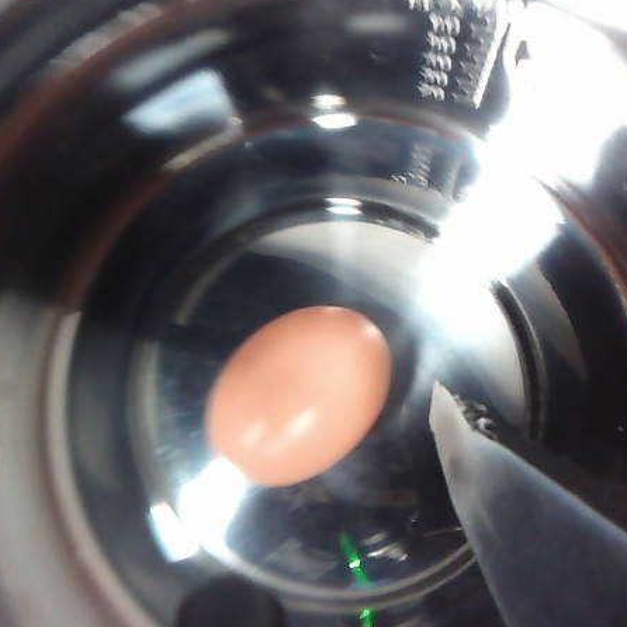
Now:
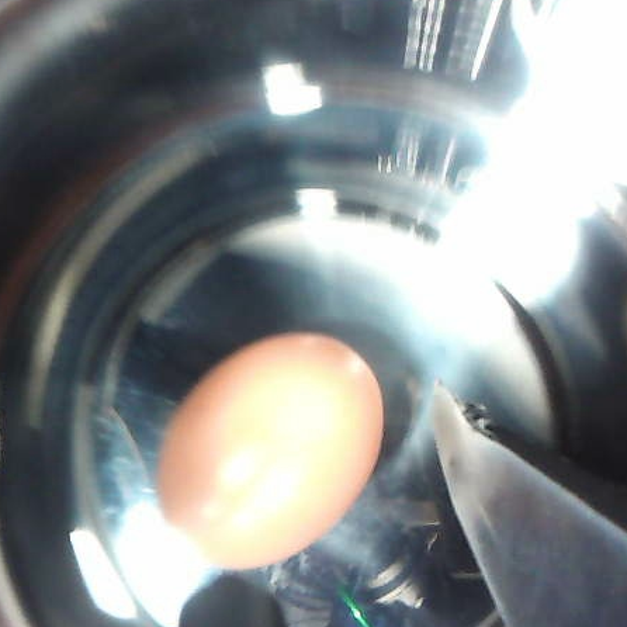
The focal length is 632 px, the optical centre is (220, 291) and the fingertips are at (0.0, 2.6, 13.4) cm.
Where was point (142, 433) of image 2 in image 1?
[191, 385]
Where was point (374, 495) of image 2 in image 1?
[375, 438]
